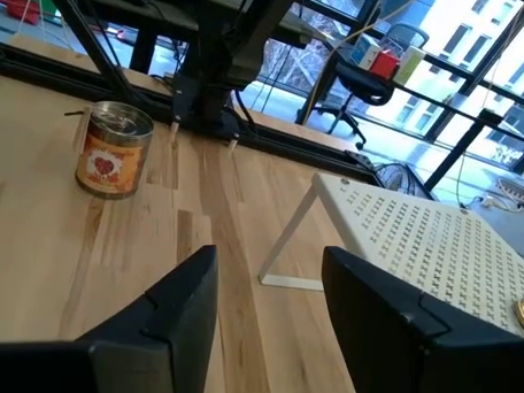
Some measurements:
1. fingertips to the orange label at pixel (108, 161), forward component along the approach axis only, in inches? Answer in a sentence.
Depth-wise, along the approach, the orange label at pixel (108, 161) lies in front of the fingers by 12.0 inches.
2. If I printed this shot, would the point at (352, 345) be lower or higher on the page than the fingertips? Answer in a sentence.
The point at (352, 345) is lower in the shot.
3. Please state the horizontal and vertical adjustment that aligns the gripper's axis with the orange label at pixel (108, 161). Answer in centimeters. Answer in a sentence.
The alignment correction needed for the orange label at pixel (108, 161) in the end effector's frame is 16.0 centimeters left and 5.4 centimeters down.
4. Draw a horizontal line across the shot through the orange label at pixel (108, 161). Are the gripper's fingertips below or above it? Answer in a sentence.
The gripper's fingertips appear below the orange label at pixel (108, 161) in the shot.
